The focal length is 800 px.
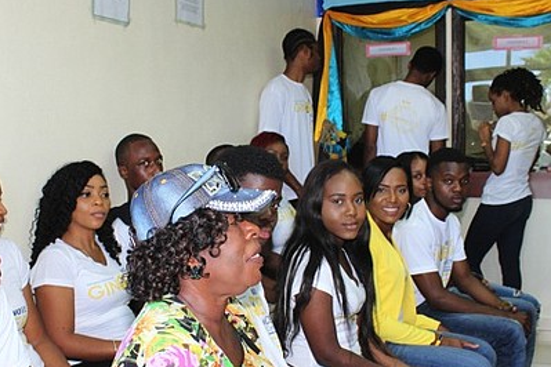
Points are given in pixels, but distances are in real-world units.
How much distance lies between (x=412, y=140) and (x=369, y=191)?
1.92 meters

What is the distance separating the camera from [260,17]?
476 cm

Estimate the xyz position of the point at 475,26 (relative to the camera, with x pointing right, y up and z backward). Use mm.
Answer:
(1338, 1050, -5503)

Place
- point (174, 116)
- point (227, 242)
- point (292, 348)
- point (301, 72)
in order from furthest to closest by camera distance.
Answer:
point (301, 72) > point (174, 116) > point (292, 348) > point (227, 242)

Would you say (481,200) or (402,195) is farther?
(481,200)

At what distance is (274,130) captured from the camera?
15.3ft

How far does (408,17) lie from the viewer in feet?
18.1

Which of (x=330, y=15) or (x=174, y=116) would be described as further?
(x=330, y=15)

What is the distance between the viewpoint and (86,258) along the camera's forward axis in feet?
8.67

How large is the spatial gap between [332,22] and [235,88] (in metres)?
1.59

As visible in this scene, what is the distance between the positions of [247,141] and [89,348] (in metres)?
2.27

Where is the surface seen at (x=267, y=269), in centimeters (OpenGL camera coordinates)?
(-3, -36, -330)

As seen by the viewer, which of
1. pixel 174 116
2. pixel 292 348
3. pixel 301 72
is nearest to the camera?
pixel 292 348

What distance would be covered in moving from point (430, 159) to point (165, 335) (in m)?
2.64

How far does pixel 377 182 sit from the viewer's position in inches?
123

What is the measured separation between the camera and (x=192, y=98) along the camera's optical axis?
12.8ft

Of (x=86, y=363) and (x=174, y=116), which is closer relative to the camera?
(x=86, y=363)

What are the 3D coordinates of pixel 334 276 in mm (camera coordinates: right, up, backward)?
(184, -291, -2499)

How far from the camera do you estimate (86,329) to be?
263cm

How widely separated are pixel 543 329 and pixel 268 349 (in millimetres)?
3790

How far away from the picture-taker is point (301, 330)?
250 cm

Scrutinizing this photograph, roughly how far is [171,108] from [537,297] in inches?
118

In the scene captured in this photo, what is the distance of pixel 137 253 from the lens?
1.50 m
